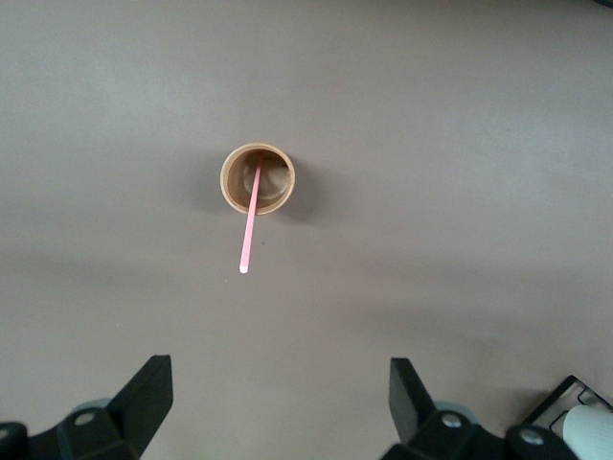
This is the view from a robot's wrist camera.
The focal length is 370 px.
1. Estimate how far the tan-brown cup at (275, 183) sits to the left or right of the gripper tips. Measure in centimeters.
3 to the left
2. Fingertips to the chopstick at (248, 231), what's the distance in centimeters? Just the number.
23
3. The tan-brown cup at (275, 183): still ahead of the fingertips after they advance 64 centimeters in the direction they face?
nope
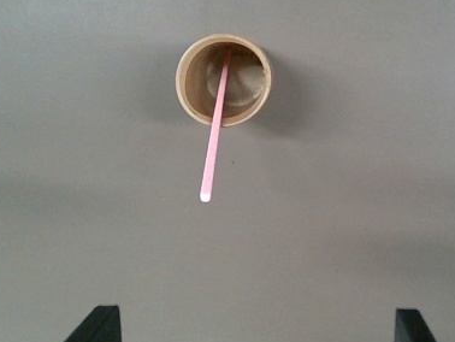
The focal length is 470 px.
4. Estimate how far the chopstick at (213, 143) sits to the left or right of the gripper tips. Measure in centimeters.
5 to the left
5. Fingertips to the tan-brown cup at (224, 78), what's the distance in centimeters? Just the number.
32
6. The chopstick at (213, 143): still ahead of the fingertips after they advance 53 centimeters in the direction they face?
nope
